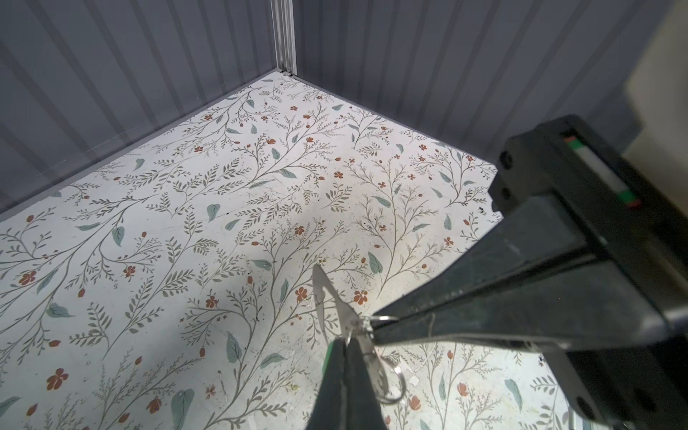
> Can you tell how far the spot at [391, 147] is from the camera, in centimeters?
I'd say 49.4 cm.
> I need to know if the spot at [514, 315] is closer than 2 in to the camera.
No
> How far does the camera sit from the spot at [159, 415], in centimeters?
Looks like 22.8 cm.
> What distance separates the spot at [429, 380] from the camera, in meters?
Roughly 0.266 m.
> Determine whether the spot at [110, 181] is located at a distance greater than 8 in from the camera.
Yes
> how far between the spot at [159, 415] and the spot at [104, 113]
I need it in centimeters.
That's roughly 43.9 cm.
